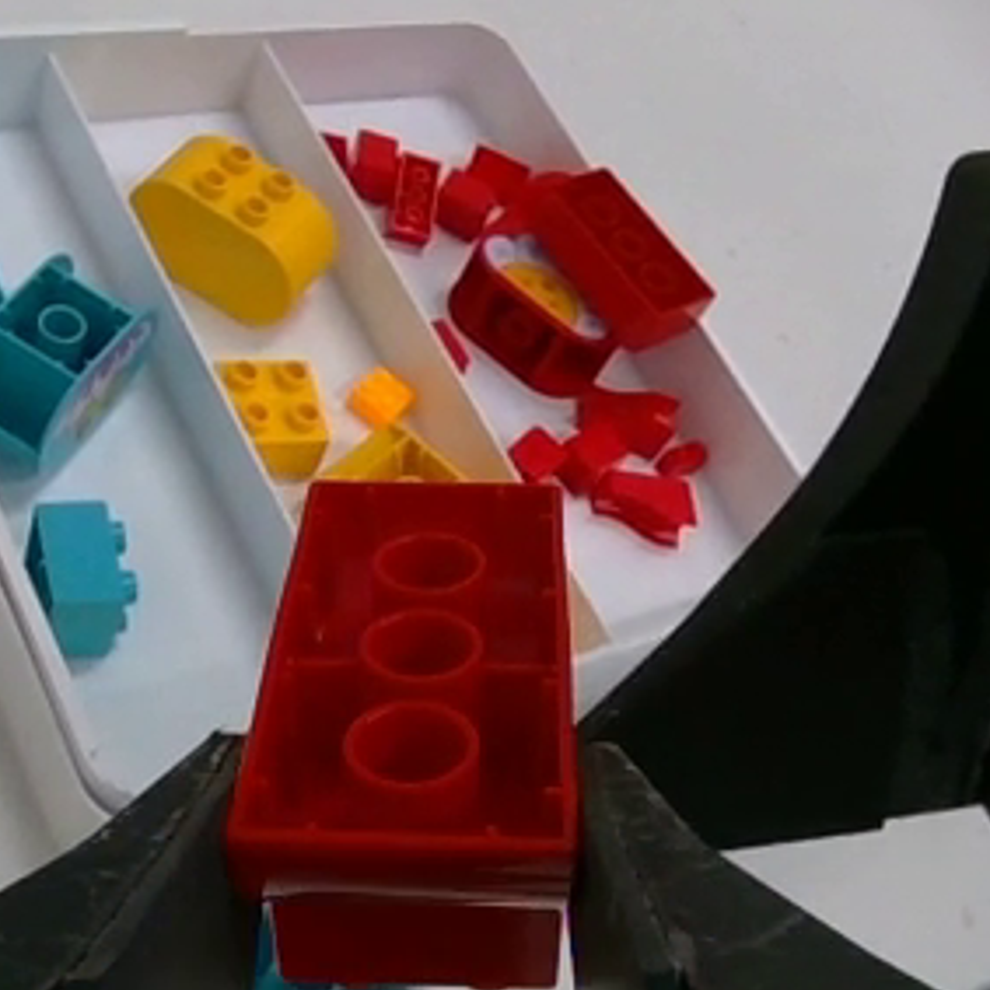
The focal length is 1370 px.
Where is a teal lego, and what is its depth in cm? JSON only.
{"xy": [75, 561], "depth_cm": 35.9}
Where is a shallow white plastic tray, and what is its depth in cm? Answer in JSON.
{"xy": [12, 145], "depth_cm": 46.3}
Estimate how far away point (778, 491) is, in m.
0.478
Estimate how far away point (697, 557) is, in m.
0.484
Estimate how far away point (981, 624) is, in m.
0.198
